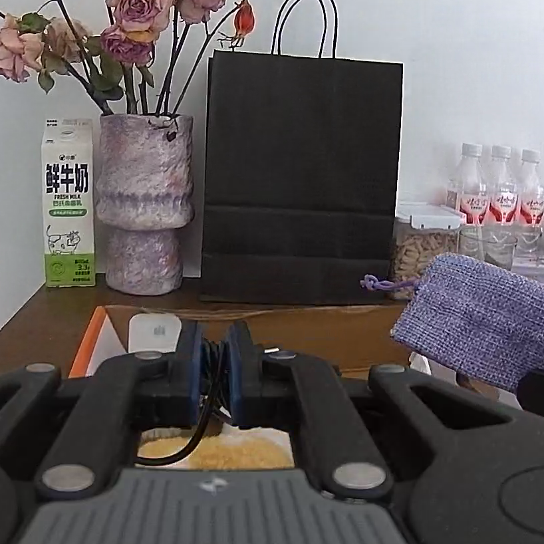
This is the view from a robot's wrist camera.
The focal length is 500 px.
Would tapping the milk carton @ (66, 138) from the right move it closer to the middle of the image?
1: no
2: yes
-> 1
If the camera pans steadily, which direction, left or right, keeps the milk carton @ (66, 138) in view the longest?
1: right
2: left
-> 2
